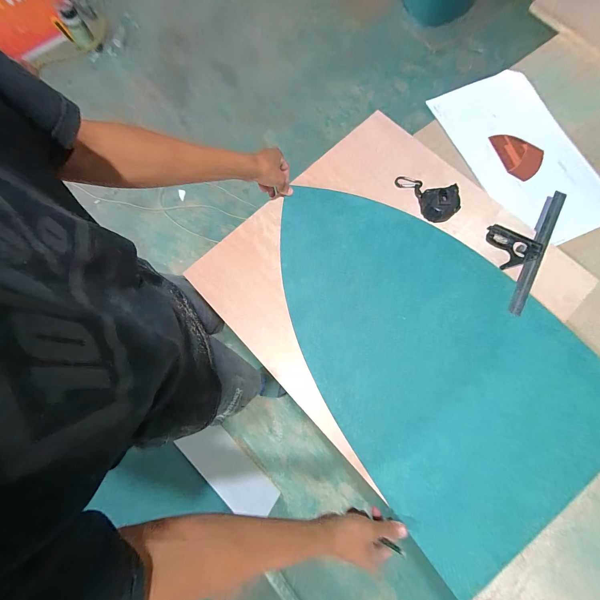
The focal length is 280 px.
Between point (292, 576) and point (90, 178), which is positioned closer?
point (90, 178)

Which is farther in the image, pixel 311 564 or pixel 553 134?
pixel 311 564

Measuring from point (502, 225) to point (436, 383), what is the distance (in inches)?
14.11

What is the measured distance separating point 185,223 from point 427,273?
1.352 m

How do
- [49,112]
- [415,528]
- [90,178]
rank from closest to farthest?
1. [49,112]
2. [90,178]
3. [415,528]

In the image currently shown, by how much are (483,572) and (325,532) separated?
27.1cm

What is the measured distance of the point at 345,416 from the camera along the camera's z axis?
50.5 centimetres

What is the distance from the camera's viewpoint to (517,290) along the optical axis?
1.778 feet

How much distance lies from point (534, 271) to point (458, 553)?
1.698 feet

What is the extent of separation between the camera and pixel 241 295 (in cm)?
57.2

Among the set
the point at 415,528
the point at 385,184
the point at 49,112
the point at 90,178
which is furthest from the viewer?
the point at 385,184

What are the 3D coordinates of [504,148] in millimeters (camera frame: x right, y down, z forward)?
(472, -348, 639)

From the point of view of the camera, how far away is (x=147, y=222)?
1474mm

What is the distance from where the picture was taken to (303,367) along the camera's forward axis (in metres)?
0.527

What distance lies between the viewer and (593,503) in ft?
1.584

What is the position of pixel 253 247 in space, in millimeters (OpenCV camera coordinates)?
(-100, -113, 594)

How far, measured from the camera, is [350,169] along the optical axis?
622 millimetres

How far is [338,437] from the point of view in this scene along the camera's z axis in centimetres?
49.8

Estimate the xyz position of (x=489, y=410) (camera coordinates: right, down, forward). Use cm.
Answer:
(33.3, 19.4, 48.7)

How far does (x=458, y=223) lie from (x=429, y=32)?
6.046 feet

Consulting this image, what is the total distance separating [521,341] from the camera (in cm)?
51.8

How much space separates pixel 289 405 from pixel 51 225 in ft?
3.889
